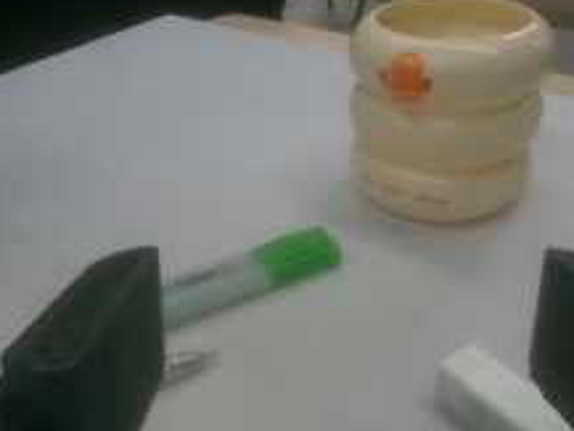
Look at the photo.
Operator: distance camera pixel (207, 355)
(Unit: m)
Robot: 0.241 m
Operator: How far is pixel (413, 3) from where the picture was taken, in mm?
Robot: 333 mm
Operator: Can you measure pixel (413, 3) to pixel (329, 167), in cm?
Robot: 10.9 cm
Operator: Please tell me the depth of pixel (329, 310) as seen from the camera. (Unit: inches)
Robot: 10.5 in
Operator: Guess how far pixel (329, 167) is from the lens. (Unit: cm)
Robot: 37.4 cm
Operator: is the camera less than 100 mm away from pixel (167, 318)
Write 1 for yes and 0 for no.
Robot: 0
